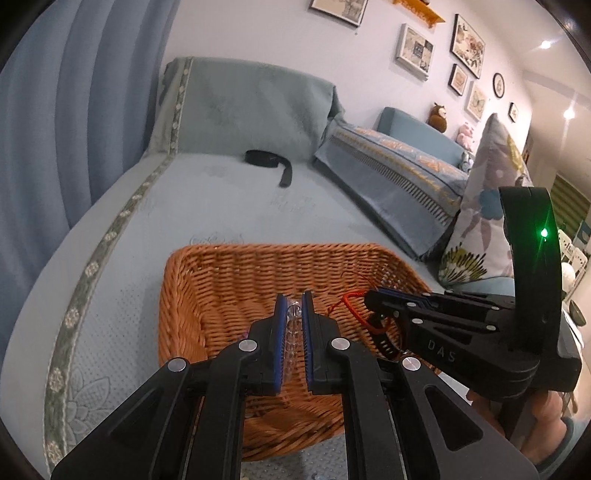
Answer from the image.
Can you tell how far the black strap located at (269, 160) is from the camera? 83.2 cm
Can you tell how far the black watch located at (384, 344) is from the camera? 20.1 cm
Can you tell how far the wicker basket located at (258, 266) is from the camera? 24.2 cm
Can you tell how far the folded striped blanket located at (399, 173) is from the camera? 57.9 cm
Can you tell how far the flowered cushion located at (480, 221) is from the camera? 33.6 cm
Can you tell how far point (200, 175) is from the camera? 59.6 cm
